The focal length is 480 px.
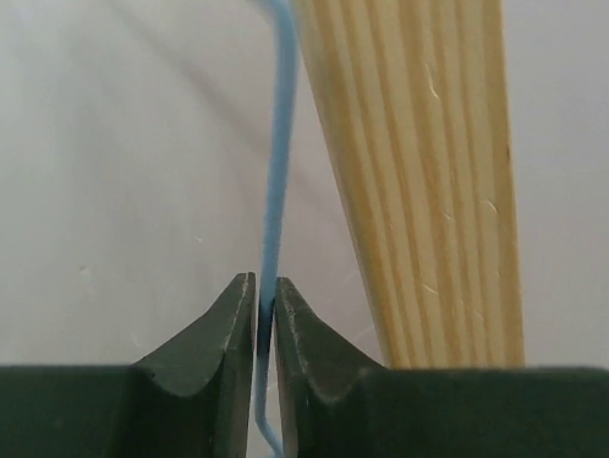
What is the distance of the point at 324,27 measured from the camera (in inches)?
4.32

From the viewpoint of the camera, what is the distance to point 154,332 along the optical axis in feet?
0.609

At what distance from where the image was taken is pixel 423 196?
133 mm

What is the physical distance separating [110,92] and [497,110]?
116mm

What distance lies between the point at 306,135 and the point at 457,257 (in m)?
0.083

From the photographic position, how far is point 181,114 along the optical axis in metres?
0.167

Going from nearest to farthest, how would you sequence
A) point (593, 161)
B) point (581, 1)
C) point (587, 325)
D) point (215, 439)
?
point (215, 439)
point (581, 1)
point (593, 161)
point (587, 325)

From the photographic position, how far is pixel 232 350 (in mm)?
89

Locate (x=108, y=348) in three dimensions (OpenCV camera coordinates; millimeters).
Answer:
(-75, 45, 177)

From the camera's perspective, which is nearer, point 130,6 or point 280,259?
point 130,6

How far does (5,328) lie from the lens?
0.154 meters

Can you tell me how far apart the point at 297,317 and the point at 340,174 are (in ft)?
0.146

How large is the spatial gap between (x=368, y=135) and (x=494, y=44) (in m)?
0.036

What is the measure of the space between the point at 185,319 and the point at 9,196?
0.264 ft

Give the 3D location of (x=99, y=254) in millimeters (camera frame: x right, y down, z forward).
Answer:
(-72, 9, 165)

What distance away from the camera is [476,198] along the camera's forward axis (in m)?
0.137

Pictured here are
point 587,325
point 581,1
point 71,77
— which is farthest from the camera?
point 587,325

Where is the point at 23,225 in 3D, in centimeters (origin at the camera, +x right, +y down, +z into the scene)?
(-9.1, -0.1, 14.8)

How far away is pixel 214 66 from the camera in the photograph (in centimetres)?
16.9

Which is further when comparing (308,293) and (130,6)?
(308,293)

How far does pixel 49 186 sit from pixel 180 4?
0.074 m

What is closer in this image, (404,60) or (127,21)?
(404,60)

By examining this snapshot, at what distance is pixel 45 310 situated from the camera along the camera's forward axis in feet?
0.524
